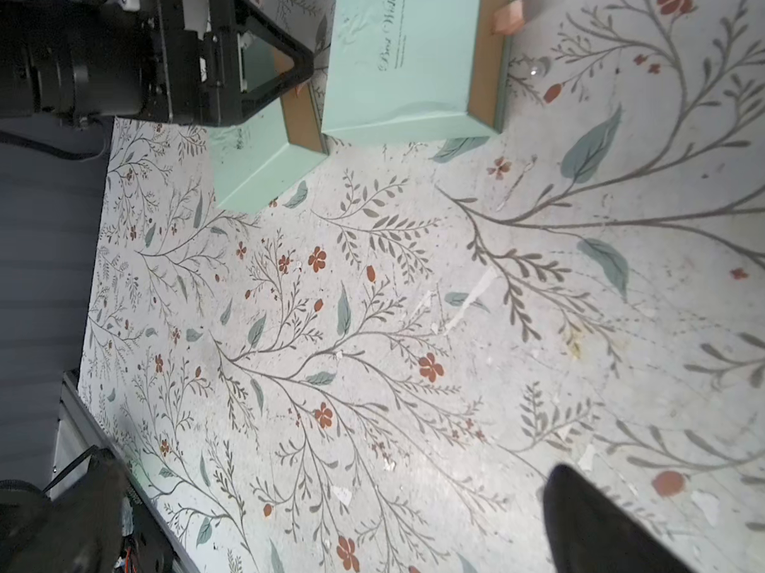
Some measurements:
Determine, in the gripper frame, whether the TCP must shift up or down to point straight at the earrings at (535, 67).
up

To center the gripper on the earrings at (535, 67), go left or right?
right

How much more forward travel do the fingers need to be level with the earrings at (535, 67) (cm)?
14.6 cm

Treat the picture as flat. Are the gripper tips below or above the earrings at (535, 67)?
below

